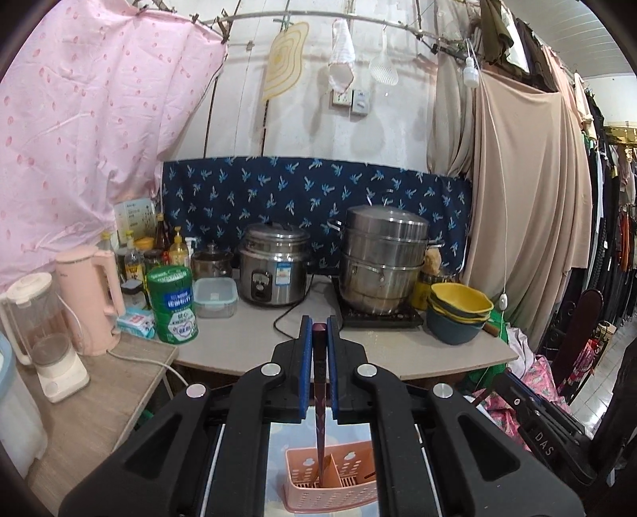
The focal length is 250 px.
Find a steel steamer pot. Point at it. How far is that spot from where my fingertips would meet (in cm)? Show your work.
Where the fingertips would meet: pixel (318, 321), depth ≈ 13.1 cm
Steel steamer pot: pixel (383, 245), depth ≈ 68.1 cm
Forward = object depth − fingertip depth = 68.1 − 13.1 = 55.0 cm
Right of the fingertips ≈ 18.3 cm
Down from the fingertips ≈ -7.1 cm
Distance = √(forward² + right² + down²) = √(55.0² + 18.3² + (-7.1)²) = 58.4 cm
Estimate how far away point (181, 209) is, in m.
0.997
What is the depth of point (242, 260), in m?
0.799
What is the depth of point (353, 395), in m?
0.071
